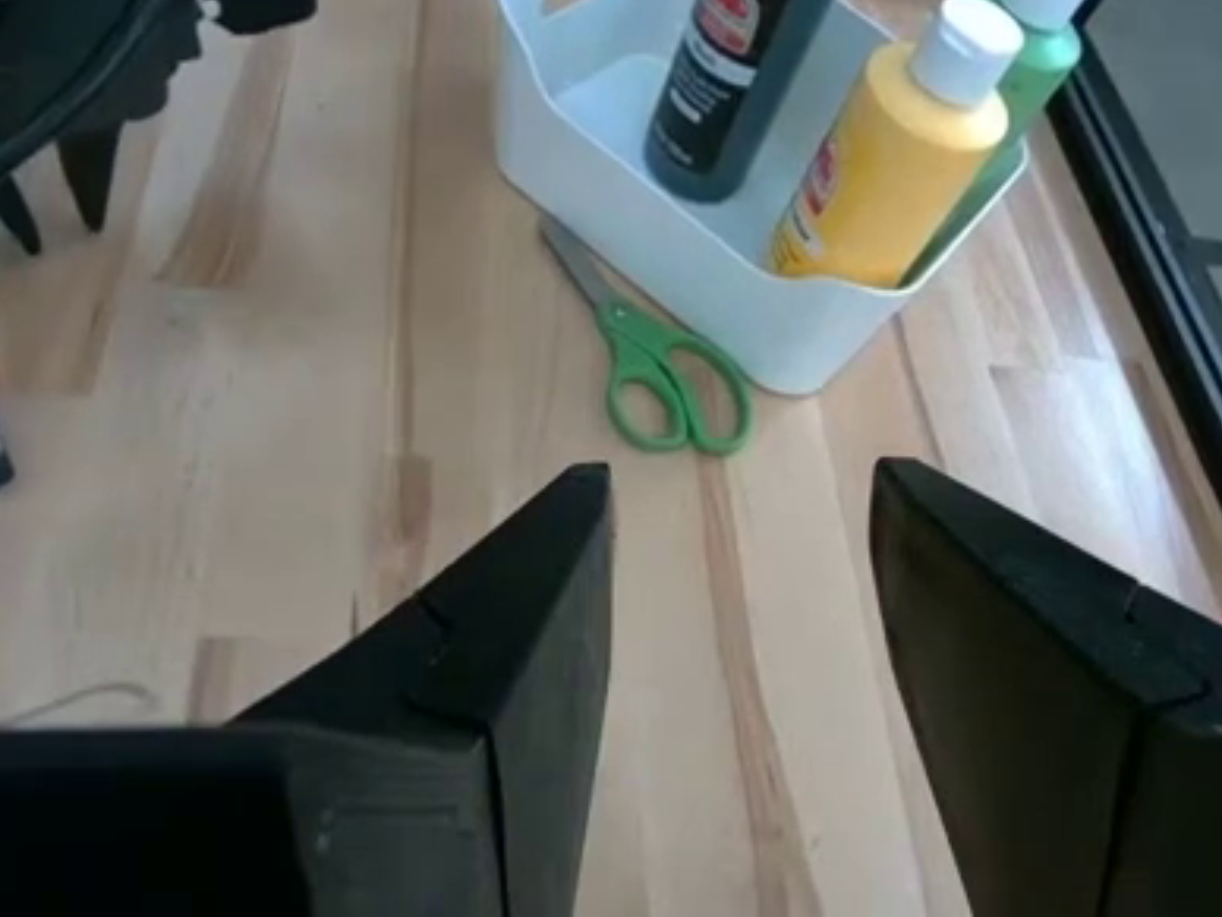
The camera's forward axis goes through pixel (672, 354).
Give the 3D coordinates of the yellow bottle relative to the camera origin, in m, with the axis convention x right, y up, z backward.
=> (0.076, 0.065, -0.308)
